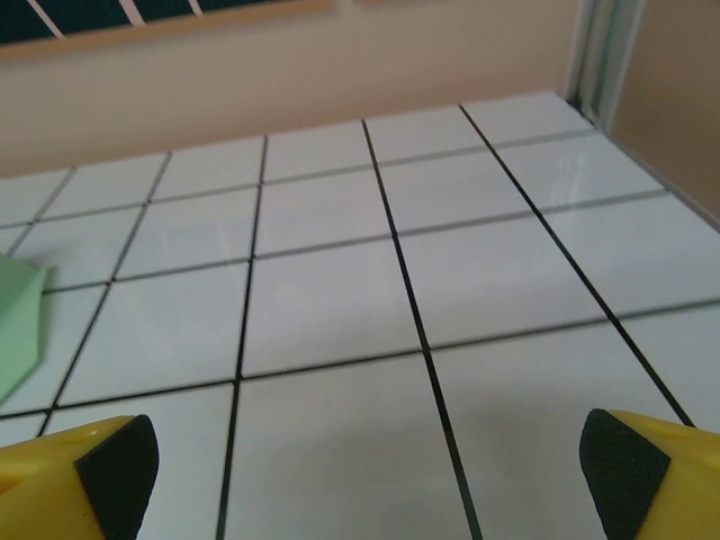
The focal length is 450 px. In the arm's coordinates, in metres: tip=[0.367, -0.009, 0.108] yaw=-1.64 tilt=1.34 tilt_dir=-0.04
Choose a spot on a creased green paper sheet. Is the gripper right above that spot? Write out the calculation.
Creased green paper sheet: pixel (20, 281)
Where the gripper would land: below the picture
Error right in the picture ≈ -0.255 m
Error up in the picture ≈ 0.187 m
Picture right, in the arm's axes = (cos(yaw), sin(yaw)) = (cos(-1.64), sin(-1.64)) = (-0.069, -0.998)
Picture up, in the arm's axes = (-sin(yaw), cos(yaw)) = (0.998, -0.069)
Move = error right × picture right + error up × picture up = -0.255 × (-0.069, -0.998) + 0.187 × (0.998, -0.069) = (0.204, 0.242) m
New position = tip + move = (0.367, -0.009) + (0.204, 0.242) = (0.571, 0.233) m
Length of the move = √(0.204² + 0.242²) = 0.317 m
Lined up (within 0.02 m)? 0.317 ≥ 0.02, so no
